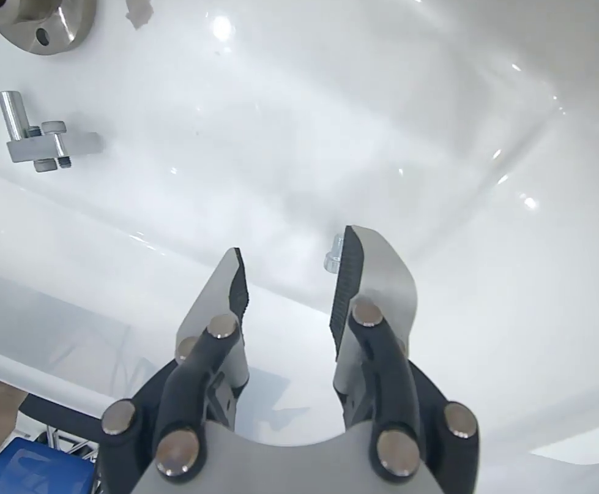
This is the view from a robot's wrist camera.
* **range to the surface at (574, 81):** 11.3 cm
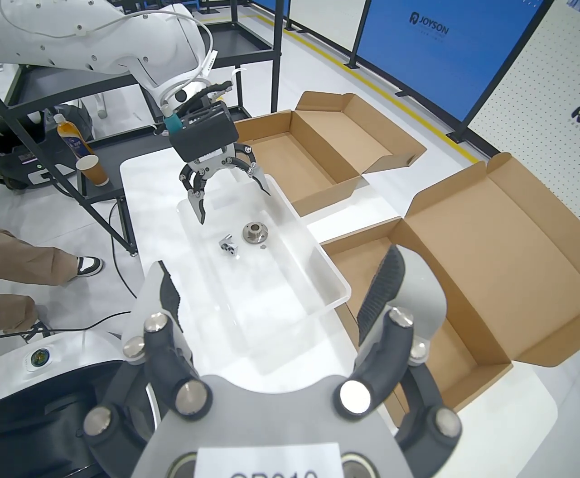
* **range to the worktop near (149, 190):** 52.6 cm
